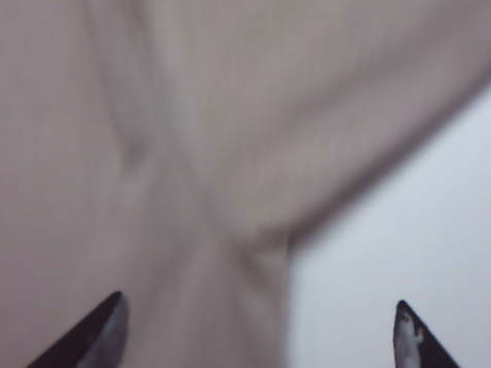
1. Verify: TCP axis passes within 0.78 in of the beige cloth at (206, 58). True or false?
false
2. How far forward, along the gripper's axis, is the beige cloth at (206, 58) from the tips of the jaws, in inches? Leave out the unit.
5.2
